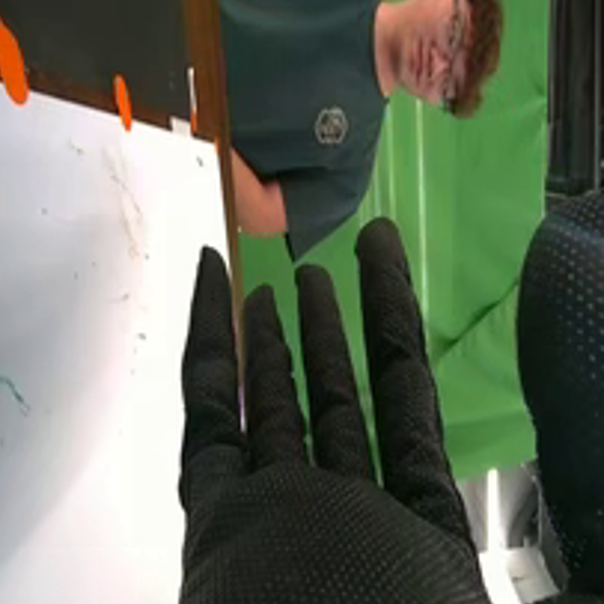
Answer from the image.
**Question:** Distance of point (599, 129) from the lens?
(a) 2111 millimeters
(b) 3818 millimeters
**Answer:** (a) 2111 millimeters

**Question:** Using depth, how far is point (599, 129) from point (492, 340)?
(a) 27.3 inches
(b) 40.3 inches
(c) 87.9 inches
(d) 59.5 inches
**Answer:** (d) 59.5 inches

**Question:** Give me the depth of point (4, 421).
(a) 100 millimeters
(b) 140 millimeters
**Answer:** (b) 140 millimeters

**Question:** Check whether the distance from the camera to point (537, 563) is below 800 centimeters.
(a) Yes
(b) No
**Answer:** (a) Yes

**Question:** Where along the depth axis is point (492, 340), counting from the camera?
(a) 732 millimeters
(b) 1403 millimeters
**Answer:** (b) 1403 millimeters

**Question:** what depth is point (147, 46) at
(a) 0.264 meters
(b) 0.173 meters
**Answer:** (a) 0.264 meters

